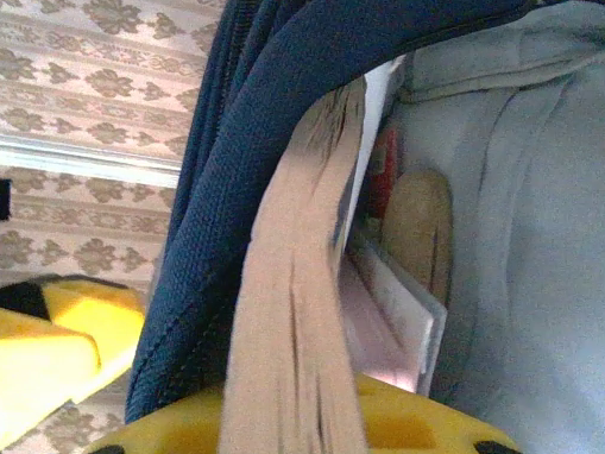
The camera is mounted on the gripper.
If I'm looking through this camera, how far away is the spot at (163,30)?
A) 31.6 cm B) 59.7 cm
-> B
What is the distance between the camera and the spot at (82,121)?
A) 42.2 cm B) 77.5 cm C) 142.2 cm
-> B
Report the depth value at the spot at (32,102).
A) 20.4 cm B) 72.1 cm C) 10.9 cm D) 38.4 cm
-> B
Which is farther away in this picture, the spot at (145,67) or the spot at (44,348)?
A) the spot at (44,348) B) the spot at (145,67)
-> B
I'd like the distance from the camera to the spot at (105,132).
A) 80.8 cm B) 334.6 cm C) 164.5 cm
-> A
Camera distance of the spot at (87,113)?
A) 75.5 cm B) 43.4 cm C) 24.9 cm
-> A
